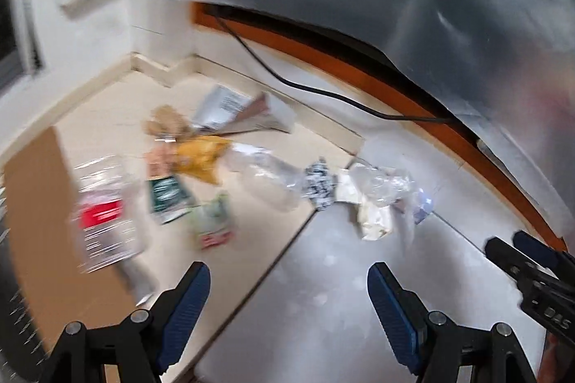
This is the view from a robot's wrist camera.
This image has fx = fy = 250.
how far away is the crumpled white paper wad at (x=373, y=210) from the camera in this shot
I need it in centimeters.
30.3 centimeters
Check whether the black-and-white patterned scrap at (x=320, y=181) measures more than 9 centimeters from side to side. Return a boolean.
false
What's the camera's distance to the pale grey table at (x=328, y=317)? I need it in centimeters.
26.2 centimeters
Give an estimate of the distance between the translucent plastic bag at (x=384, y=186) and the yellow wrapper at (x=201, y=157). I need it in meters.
0.232 meters
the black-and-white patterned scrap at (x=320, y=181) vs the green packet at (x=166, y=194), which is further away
the black-and-white patterned scrap
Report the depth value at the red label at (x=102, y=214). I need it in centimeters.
24.8 centimeters
